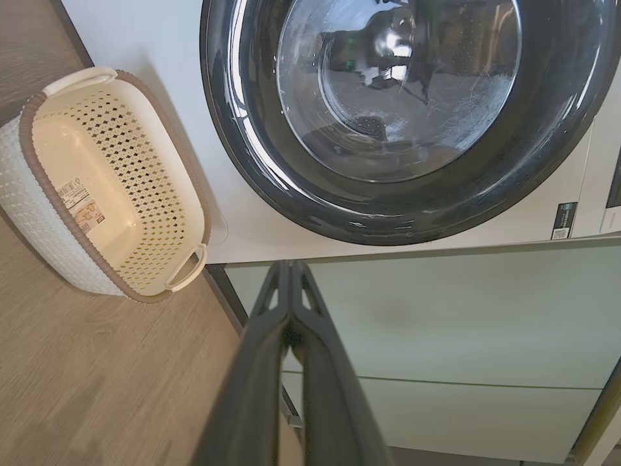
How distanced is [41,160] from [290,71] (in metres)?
0.365

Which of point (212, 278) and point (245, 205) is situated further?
point (212, 278)

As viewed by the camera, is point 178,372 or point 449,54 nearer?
point 449,54

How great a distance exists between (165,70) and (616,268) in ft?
2.468

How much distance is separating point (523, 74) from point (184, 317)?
695 mm

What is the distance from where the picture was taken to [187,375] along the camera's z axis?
0.666 meters

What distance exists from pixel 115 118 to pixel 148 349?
15.74 inches

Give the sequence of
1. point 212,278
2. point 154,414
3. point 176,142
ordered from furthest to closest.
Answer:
1. point 212,278
2. point 154,414
3. point 176,142

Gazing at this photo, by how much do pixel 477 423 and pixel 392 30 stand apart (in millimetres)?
910

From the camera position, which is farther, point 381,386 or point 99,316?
point 381,386

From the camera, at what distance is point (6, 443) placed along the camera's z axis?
0.338 metres

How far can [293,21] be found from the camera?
1.318 feet

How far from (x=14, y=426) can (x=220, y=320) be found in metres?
0.463

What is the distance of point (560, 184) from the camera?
1.475 ft

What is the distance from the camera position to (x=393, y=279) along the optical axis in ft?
1.955

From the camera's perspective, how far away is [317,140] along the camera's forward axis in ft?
1.607

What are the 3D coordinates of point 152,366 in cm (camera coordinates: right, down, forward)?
(-28.9, 24.4, 57.4)

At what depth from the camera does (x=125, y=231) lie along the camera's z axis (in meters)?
0.533

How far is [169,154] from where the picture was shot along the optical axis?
1.580ft

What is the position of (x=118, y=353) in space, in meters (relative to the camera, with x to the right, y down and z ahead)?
(-0.312, 0.197, 0.505)

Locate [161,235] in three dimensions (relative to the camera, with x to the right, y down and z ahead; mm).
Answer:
(-262, 5, 550)

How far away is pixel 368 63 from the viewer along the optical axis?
422mm

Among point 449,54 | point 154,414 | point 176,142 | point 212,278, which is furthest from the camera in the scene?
point 212,278
